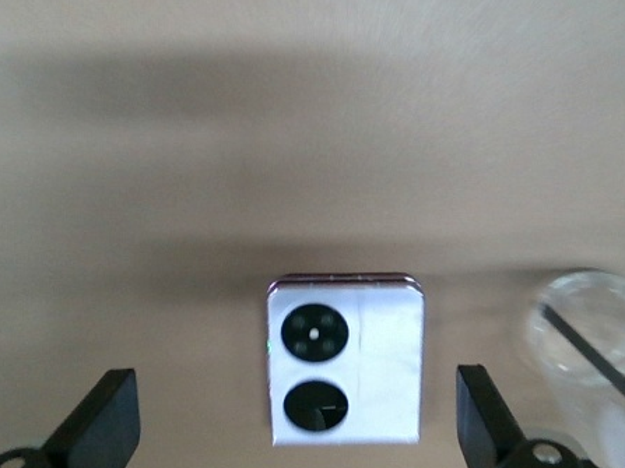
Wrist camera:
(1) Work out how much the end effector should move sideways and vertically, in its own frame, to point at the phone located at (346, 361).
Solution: 1.8 cm to the right, 3.8 cm down
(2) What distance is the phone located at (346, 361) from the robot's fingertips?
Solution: 9.8 cm
